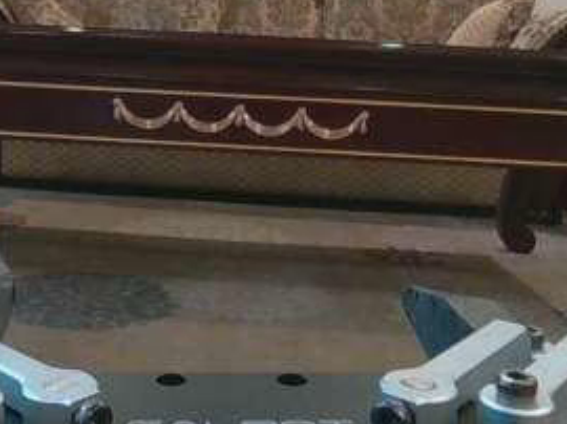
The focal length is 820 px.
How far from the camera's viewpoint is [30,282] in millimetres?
1646

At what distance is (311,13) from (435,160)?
1832 mm

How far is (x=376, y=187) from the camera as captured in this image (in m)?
2.701

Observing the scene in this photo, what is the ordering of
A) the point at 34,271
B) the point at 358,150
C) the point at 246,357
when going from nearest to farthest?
the point at 246,357
the point at 358,150
the point at 34,271

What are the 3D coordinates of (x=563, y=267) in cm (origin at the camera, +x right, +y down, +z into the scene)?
(67.8, 12.9, 215.3)

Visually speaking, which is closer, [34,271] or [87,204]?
[34,271]

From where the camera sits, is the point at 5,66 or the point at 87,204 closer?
the point at 5,66

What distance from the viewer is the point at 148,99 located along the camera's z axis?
1457 mm

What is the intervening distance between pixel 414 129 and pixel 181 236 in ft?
2.794

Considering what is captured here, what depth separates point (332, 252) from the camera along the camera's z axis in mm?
2106

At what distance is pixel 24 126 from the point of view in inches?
57.20

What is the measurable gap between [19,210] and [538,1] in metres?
2.370

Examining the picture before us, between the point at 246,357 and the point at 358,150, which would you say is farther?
the point at 358,150

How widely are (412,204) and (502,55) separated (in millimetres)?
1329

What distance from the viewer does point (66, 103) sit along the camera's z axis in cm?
144.9

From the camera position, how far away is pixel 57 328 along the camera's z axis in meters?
1.400

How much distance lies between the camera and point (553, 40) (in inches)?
103.43

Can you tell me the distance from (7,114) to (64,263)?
1.511 feet

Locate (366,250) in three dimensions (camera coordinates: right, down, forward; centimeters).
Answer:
(20.3, 9.3, 216.3)

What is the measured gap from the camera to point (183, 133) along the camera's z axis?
4.824 feet

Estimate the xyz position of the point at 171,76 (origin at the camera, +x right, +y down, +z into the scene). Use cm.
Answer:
(-20.1, -24.2, 145.0)

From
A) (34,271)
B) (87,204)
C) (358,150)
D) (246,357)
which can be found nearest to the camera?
(246,357)

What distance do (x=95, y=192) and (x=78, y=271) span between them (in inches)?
37.97
